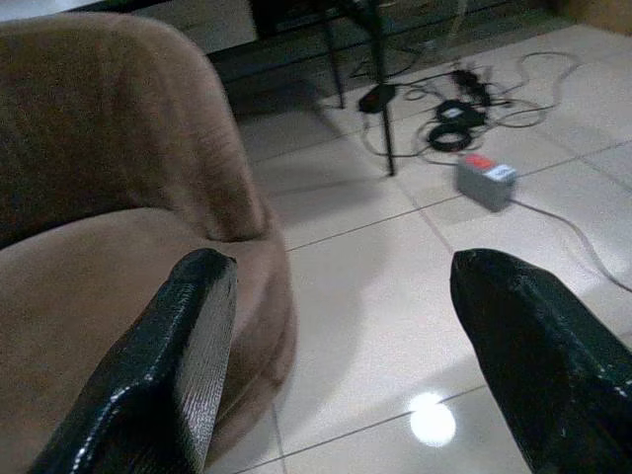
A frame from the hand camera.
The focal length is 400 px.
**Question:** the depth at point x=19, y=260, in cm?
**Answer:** 76.8 centimeters.

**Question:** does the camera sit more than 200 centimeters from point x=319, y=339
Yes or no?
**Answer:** No.

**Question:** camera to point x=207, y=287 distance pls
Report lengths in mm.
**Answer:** 75 millimeters.

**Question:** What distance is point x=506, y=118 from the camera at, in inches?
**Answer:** 52.7 inches.

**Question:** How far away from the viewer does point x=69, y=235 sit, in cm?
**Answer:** 79.4 centimeters.

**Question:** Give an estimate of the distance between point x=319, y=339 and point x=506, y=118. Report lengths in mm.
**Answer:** 994 millimeters.

